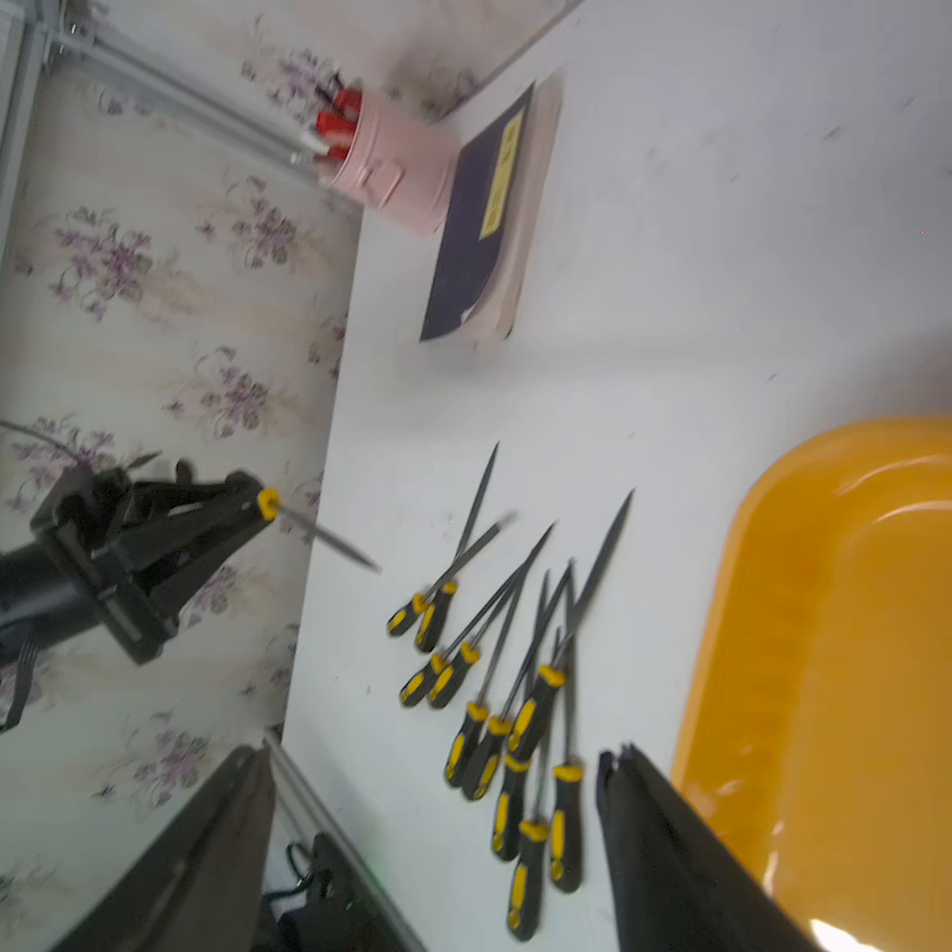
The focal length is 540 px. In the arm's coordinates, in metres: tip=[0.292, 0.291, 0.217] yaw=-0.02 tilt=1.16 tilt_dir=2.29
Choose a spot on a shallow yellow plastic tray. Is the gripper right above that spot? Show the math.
Shallow yellow plastic tray: pixel (931, 751)
Where the gripper would land: (888, 708)
Error right in the picture ≈ 0.009 m
Error up in the picture ≈ -0.013 m
Picture right, in the arm's axes = (cos(yaw), sin(yaw)) = (cos(-0.02), sin(-0.02)) = (1.000, -0.020)
Picture up, in the arm's axes = (-sin(yaw), cos(yaw)) = (0.020, 1.000)
Move = error right × picture right + error up × picture up = 0.009 × (1.000, -0.020) + (-0.013) × (0.020, 1.000) = (0.009, -0.013) m
Goal = tip + move = (0.292, 0.291) + (0.009, -0.013) = (0.301, 0.278) m
Distance to move = √(0.009² + (-0.013)²) = 0.016 m
Lined up (within 0.02 m)? 0.016 < 0.02, so yes
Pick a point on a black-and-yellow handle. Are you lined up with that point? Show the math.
Black-and-yellow handle: pixel (566, 861)
Where the gripper would land: (888, 708)
Error right in the picture ≈ -0.160 m
Error up in the picture ≈ -0.089 m
Picture right, in the arm's axes = (cos(yaw), sin(yaw)) = (cos(-0.02), sin(-0.02)) = (1.000, -0.020)
Picture up, in the arm's axes = (-sin(yaw), cos(yaw)) = (0.020, 1.000)
Move = error right × picture right + error up × picture up = -0.160 × (1.000, -0.020) + (-0.089) × (0.020, 1.000) = (-0.162, -0.086) m
Goal = tip + move = (0.292, 0.291) + (-0.162, -0.086) = (0.130, 0.205) m
Distance to move = √((-0.162)² + (-0.086)²) = 0.183 m
Lined up (within 0.02 m)? 0.183 ≥ 0.02, so no
